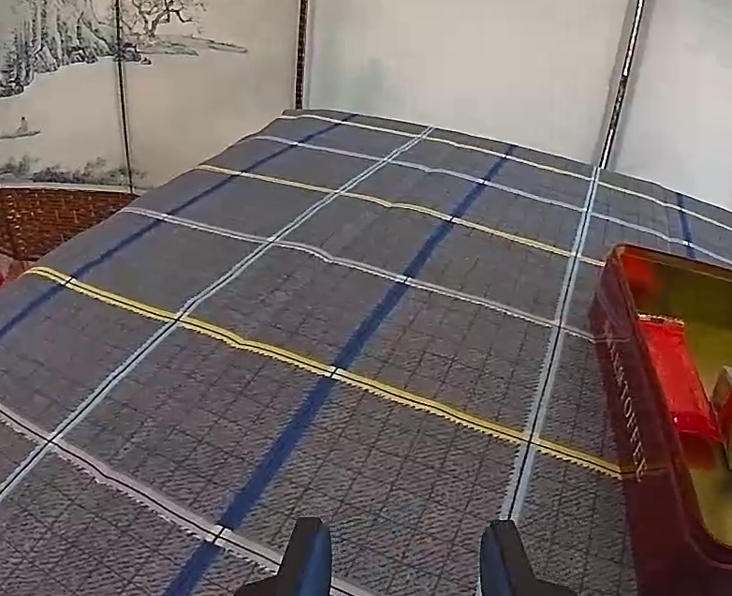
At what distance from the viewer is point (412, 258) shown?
41.0 centimetres

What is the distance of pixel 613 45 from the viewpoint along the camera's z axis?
70.7cm

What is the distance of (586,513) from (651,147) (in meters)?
0.693

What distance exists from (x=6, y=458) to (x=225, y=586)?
13.2cm

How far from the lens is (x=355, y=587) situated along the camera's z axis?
0.637 feet

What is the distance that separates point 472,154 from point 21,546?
1.906ft

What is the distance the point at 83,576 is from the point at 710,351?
387 millimetres

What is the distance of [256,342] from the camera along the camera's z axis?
0.316 meters

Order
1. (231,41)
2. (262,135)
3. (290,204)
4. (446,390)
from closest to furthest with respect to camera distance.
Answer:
(446,390) < (290,204) < (262,135) < (231,41)

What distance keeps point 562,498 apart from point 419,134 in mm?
537

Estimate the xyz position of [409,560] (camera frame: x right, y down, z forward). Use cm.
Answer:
(1.6, 10.1, 20.5)

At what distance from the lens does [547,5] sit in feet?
2.350

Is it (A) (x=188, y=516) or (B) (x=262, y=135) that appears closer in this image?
(A) (x=188, y=516)

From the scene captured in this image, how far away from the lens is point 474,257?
0.420 meters

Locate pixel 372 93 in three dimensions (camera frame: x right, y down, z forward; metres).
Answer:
(0.006, -0.329, 0.885)

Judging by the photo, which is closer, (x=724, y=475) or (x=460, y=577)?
(x=460, y=577)

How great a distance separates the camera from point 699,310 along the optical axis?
0.359 meters

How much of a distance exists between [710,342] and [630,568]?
0.215m

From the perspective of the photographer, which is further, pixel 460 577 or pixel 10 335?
pixel 10 335

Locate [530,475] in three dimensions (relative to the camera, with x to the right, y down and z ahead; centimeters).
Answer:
(7.5, 8.0, 24.6)

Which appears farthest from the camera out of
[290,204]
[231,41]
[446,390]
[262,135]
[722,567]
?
[231,41]

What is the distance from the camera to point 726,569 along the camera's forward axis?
15.6 centimetres

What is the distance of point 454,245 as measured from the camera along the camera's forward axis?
434mm
